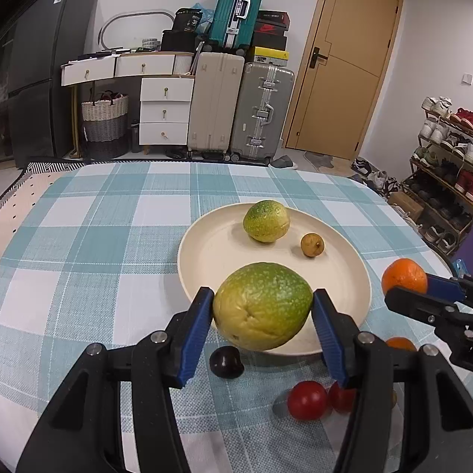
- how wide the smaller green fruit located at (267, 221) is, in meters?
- 0.053 m
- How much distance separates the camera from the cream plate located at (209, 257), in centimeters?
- 24.8 cm
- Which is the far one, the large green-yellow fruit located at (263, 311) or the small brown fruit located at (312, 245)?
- the small brown fruit
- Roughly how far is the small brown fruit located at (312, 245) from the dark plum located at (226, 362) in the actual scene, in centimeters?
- 17.1 cm
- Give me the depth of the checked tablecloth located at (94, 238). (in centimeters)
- 22.4 cm
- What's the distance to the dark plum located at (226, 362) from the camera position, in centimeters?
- 15.0 cm
